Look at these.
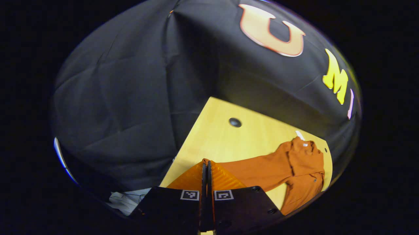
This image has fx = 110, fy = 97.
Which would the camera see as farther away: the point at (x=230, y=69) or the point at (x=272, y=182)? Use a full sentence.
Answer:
Ranking the point at (x=230, y=69) and the point at (x=272, y=182) by depth, the farther comes out as the point at (x=230, y=69).
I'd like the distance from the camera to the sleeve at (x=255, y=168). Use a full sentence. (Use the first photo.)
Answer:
From the look of it, the sleeve at (x=255, y=168) is 23.4 centimeters from the camera.
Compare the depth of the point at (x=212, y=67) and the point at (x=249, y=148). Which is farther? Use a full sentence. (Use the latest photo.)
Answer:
Ranking the point at (x=212, y=67) and the point at (x=249, y=148) by depth, the farther comes out as the point at (x=212, y=67).
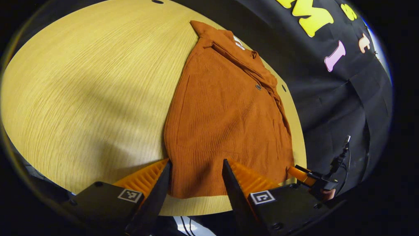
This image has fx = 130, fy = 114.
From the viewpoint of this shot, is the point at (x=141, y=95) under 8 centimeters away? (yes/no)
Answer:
No.
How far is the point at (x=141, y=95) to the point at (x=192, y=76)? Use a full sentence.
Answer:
The distance separating the point at (x=141, y=95) and the point at (x=192, y=76) is roughly 9.9 centimeters.
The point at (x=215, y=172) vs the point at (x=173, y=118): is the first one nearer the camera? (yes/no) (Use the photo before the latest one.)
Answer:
Yes.
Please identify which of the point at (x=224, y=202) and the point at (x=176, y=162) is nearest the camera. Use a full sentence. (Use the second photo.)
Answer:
In the comparison between the point at (x=224, y=202) and the point at (x=176, y=162), the closer to the camera is the point at (x=176, y=162).
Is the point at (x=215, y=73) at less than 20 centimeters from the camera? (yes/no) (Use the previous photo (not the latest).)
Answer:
No.
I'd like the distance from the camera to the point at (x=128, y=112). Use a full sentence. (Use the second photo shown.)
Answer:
From the look of it, the point at (x=128, y=112) is 13.7 centimeters from the camera.
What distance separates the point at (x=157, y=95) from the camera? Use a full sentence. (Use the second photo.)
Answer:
The range from the camera to the point at (x=157, y=95) is 17.1 centimeters.
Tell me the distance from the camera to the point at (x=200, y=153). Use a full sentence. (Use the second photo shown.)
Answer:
From the look of it, the point at (x=200, y=153) is 17.0 centimeters from the camera.
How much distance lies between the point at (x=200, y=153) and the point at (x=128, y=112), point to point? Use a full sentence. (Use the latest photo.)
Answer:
The actual distance between the point at (x=200, y=153) and the point at (x=128, y=112) is close to 10.8 centimeters.
